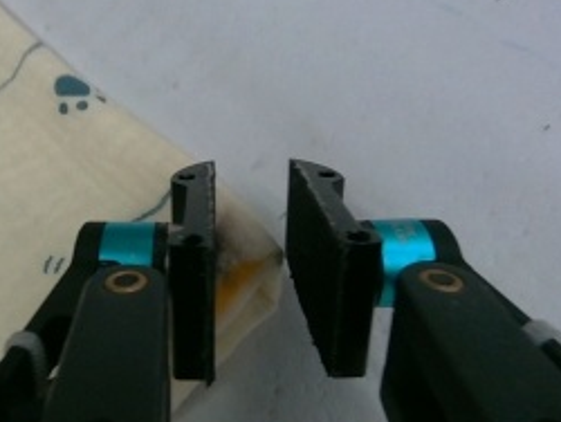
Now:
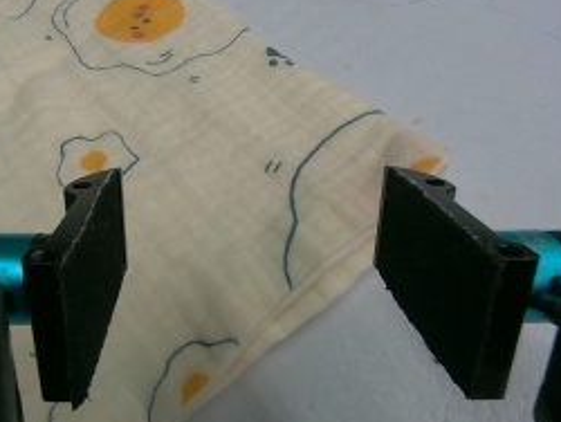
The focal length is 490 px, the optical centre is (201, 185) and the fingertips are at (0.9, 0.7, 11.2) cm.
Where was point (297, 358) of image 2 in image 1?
out of view
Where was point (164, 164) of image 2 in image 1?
out of view
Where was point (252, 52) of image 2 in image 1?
[38, 88]
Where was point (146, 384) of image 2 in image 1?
out of view
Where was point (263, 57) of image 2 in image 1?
[51, 96]
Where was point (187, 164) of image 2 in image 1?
out of view
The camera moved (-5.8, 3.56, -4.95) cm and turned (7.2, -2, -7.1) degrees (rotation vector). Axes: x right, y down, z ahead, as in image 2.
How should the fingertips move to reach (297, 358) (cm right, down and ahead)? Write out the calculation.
Match in image 1: out of view, so can't triangulate
Depth ≈ 12.9 cm
Right of the camera = (x - centre x) * depth / focal length = (297 - 201) * 12.9 / 490 = 2.5 cm
Down from the camera = (y - centre y) * depth / focal length = (358 - 185) * 12.9 / 490 = 4.6 cm
Offset = (right, down, depth) - fingertips = (2.5, 4.6, 12.9) - (0.9, 0.7, 11.2) = (1.6, 3.9, 1.7) cm
Would closing now pinch that exact spot? no
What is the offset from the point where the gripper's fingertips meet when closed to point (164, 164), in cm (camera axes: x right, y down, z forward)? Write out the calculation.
Match in image 1: out of view, so can't triangulate
Depth ≈ 17.1 cm
Right of the camera = (x - centre x) * depth / focal length = (164 - 201) * 17.1 / 490 = -1.3 cm
Down from the camera = (y - centre y) * depth / focal length = (164 - 185) * 17.1 / 490 = -0.7 cm
Offset = (right, down, depth) - fingertips = (-1.3, -0.7, 17.1) - (0.9, 0.7, 11.2) = (-2.2, -1.4, 5.9) cm
Would closing now pinch that exact spot? no
